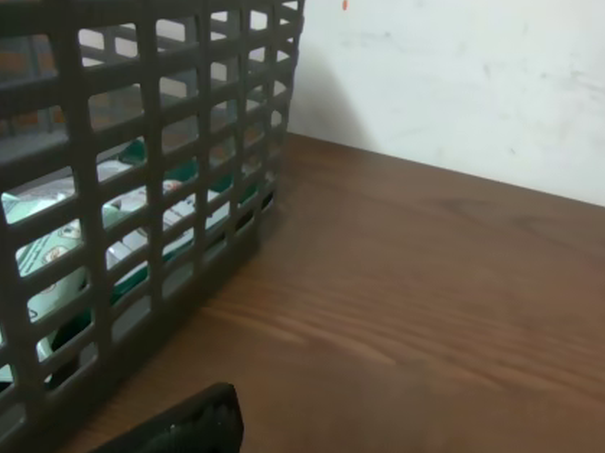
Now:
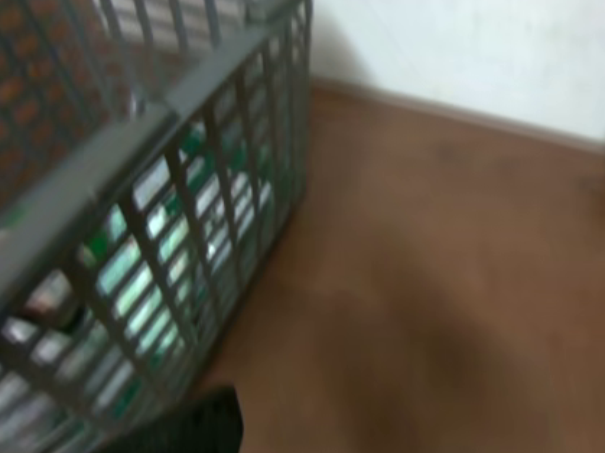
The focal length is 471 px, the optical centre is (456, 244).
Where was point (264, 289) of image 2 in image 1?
[200, 329]
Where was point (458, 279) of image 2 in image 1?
[481, 332]
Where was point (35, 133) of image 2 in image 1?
out of view
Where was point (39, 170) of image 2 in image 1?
out of view
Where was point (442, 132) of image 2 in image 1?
[448, 191]
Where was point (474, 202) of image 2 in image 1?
[492, 254]
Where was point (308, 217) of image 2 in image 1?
[278, 253]
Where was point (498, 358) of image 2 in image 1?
[555, 437]
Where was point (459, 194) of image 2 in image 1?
[473, 245]
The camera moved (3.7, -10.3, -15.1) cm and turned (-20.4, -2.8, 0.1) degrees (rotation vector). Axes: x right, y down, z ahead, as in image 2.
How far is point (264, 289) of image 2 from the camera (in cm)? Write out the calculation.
Match in image 1: (200, 329)
Lens distortion: small
Without the rotation = (200, 329) rotated by (20.4, 2.8, -0.1) degrees = (229, 160)
Disparity in y = 160 - 289 = -129 px
Pixels from centre = 160 - 244 = -84 px
Depth = (focal length * move down - pixels from centre * move ahead) / disparity = (471 * (-10.3) - (-84) * (-15.1)) / (-129) = (-4851.3 - 1268.4) / (-129) = -6119.7 / (-129) = 47.4 cm
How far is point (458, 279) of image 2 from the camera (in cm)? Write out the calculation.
Match in image 1: (481, 332)
Lens distortion: small
Without the rotation = (481, 332) rotated by (20.4, 2.8, -0.1) degrees = (504, 162)
Disparity in y = 162 - 279 = -117 px
Pixels from centre = 162 - 244 = -82 px
Depth = (focal length * move down - pixels from centre * move ahead) / disparity = (471 * (-10.3) - (-82) * (-15.1)) / (-117) = (-4851.3 - 1238.2) / (-117) = -6089.5 / (-117) = 52.0 cm
